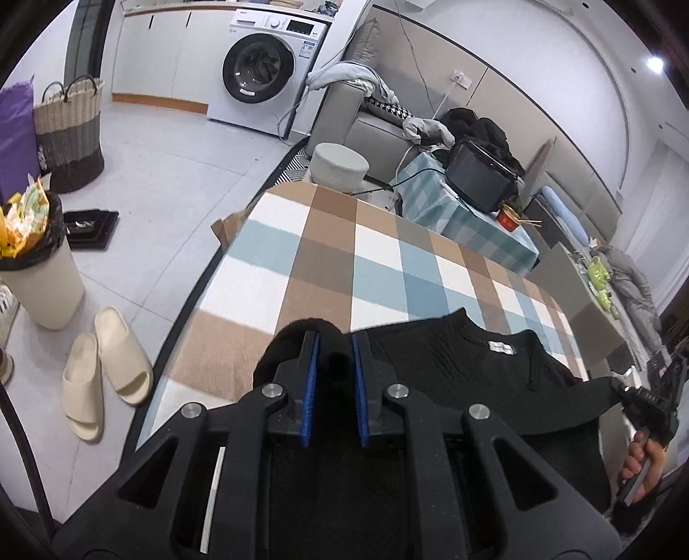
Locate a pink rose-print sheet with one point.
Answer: Not found.
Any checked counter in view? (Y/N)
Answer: Y.
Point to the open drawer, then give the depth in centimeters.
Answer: No open drawer visible.
